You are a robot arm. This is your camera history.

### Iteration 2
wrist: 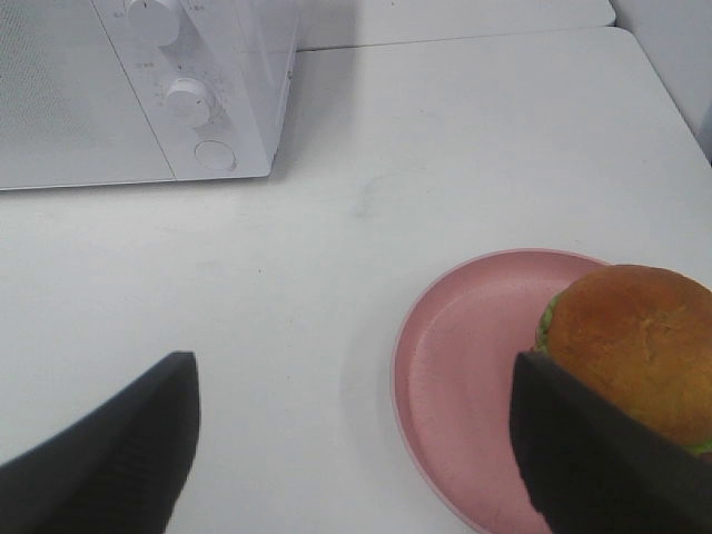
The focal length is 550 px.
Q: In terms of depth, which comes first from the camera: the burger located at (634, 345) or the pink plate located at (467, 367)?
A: The burger.

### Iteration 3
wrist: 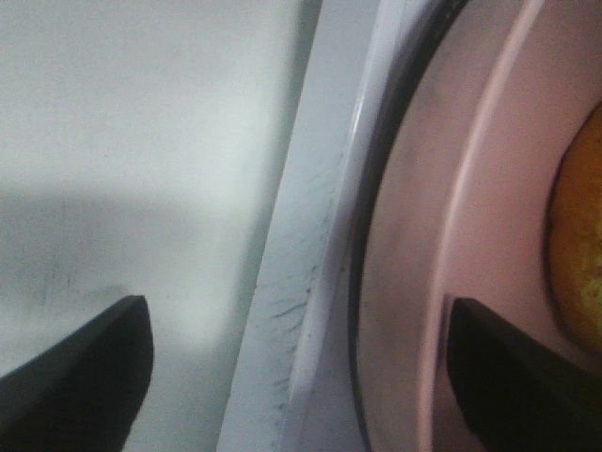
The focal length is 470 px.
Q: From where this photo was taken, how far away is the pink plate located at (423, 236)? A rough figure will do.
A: Approximately 86 millimeters.
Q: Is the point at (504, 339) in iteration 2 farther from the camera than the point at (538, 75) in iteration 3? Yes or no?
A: Yes.
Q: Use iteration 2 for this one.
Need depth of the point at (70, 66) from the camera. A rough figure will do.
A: Approximately 441 millimeters.
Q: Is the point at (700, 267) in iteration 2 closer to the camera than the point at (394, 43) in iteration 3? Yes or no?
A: No.
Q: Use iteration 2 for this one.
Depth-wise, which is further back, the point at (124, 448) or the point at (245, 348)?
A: The point at (245, 348).
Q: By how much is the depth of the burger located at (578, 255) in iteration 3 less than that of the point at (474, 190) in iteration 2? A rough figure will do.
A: 365 millimeters.
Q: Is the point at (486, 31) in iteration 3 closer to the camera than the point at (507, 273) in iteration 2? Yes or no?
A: Yes.
